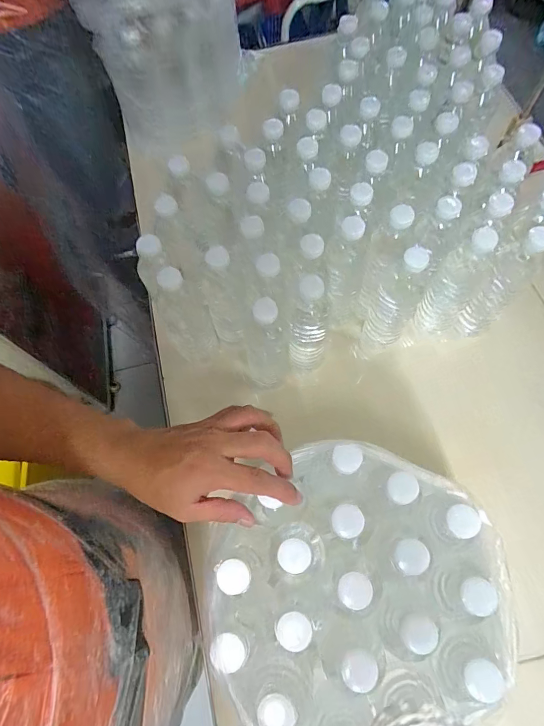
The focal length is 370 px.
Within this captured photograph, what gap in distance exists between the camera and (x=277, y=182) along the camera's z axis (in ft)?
1.934

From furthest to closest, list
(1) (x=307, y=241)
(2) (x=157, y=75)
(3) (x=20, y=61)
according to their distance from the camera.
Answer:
(3) (x=20, y=61) → (2) (x=157, y=75) → (1) (x=307, y=241)

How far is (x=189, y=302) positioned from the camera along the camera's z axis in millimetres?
483

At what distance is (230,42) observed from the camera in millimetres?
719

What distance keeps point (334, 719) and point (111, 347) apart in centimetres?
143.3

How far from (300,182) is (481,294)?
0.986 feet

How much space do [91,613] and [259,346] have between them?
39.1 centimetres

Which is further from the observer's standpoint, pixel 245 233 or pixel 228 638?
pixel 245 233

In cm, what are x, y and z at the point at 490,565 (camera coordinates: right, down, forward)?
(17.8, 16.6, 28.9)

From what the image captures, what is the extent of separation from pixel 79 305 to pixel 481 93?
4.370ft

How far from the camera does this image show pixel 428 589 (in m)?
0.303

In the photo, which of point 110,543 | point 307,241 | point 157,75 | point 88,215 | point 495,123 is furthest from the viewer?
point 88,215

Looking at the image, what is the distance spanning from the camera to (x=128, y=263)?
1293 mm

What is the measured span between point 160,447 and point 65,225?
1.187m

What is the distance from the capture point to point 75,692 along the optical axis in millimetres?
196

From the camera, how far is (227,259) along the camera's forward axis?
0.445m

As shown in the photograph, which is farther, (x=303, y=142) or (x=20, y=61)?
(x=20, y=61)

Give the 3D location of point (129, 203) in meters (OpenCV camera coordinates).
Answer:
(-0.402, -0.440, 1.083)

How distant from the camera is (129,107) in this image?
30.92 inches

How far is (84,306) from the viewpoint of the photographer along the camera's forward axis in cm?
141.4

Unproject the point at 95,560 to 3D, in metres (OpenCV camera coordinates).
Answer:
(-0.133, 0.149, 0.261)

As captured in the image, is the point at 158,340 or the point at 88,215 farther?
the point at 88,215

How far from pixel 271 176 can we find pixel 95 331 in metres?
1.122
